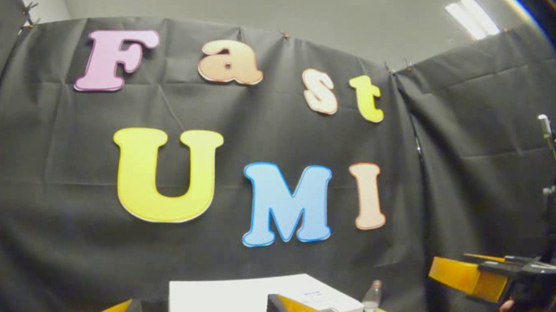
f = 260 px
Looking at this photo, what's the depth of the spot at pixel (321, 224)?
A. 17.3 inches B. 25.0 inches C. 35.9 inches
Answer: C
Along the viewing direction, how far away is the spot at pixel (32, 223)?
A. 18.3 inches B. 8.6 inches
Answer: A
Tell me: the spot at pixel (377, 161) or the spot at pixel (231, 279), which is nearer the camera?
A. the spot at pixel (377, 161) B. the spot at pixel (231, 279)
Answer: B
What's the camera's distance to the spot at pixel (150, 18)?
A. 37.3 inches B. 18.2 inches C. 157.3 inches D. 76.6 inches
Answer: A
